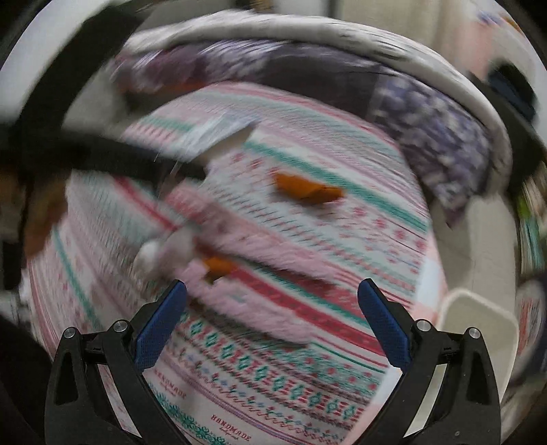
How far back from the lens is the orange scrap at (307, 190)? 223 mm
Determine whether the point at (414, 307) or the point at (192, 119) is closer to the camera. The point at (414, 307)
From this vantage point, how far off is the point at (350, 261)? 199 mm
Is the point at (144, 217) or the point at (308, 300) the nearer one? The point at (308, 300)
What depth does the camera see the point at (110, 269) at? 203 mm
